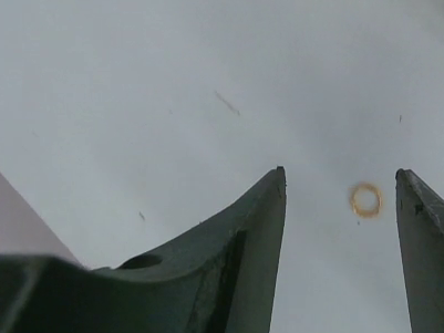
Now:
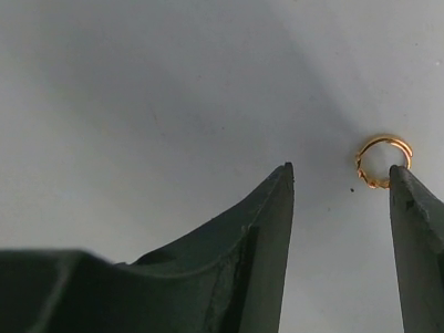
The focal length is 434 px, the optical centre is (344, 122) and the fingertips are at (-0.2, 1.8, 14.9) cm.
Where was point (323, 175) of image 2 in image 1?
[323, 207]
